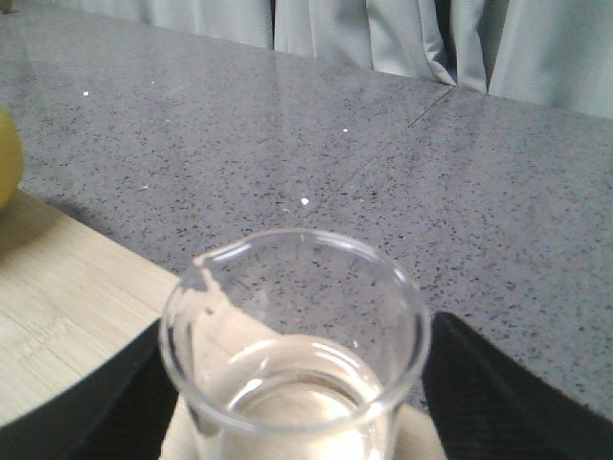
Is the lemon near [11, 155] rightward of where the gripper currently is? no
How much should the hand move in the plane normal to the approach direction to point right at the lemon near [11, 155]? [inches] left by 4.7 inches, up by 1.1 inches
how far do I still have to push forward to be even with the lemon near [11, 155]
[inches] ~3.6 inches
